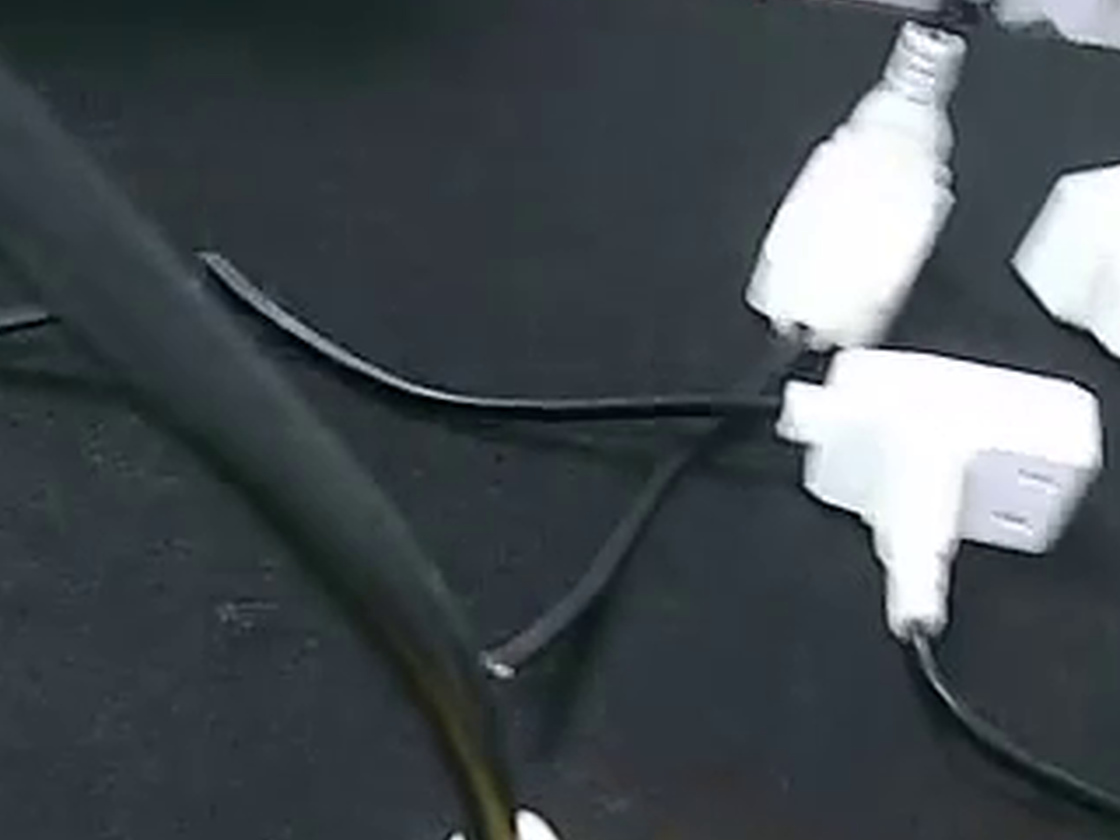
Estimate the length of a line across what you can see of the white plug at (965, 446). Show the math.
Real size ≈ 4.6 cm
Opposite edges: (855, 512), (1069, 386)
Size in pixels = √((1069 - 855)² + (512 - 386)²) = 248 px
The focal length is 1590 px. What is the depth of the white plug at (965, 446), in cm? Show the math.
Distance from the camera = focal length × real size / size in pixels = 1590 × 4.6 / 248 = 29.5 cm
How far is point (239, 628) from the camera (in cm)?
27.2
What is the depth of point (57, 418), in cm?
29.5
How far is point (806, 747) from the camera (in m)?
0.278
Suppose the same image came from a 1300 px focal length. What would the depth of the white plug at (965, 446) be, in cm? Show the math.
Distance from the camera = focal length × real size / size in pixels = 1300 × 4.6 / 248 = 24.1 cm
